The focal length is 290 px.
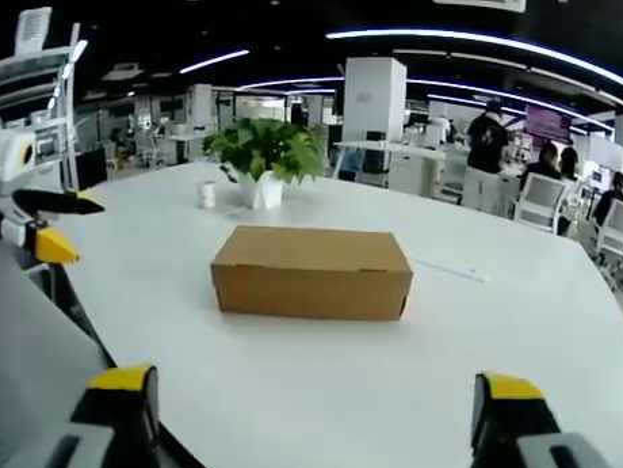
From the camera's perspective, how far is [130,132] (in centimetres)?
538.1

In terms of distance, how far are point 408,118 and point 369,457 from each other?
6.73m

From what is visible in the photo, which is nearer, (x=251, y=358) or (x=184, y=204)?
(x=251, y=358)

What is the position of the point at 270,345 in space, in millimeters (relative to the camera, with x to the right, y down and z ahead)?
(-57, 154, 371)

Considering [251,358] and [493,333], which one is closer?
[251,358]

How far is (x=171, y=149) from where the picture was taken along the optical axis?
17.888 ft

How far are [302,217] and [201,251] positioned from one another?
1.101 ft

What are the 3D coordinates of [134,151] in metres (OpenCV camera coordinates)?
(-3.927, -1.853, 5.278)

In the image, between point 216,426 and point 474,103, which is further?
point 474,103

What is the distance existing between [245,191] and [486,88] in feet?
21.72

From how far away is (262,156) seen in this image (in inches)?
32.01

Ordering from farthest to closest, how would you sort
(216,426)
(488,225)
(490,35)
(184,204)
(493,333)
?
(490,35) > (184,204) > (488,225) > (493,333) > (216,426)

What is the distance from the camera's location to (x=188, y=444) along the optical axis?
215 mm

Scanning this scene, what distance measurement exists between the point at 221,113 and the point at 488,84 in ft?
19.84

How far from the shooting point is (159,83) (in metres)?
5.42

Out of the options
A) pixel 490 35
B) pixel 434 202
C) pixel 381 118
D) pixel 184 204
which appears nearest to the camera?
pixel 184 204

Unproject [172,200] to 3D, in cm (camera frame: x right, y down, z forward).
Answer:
(-54.0, -13.3, 101.4)

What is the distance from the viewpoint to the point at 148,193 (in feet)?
3.68

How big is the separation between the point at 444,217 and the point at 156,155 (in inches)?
238.00

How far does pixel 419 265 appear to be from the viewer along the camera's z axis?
0.60m

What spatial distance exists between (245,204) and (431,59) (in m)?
5.80

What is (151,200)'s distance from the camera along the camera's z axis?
3.330 feet

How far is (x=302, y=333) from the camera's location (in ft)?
1.31
